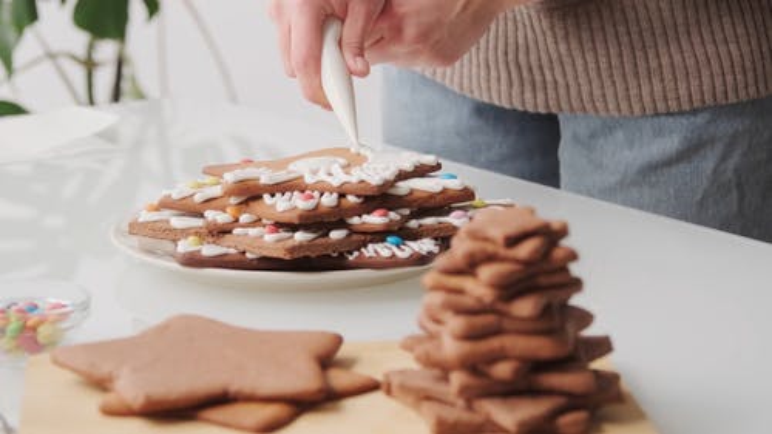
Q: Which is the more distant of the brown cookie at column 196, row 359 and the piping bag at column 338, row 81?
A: the piping bag
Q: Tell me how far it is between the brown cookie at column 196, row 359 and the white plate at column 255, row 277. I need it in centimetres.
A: 17.2 centimetres
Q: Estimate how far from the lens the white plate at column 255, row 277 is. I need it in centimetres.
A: 120.7 centimetres
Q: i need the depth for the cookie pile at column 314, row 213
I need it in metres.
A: 1.220 metres
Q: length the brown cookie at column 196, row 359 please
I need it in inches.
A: 5.4 inches
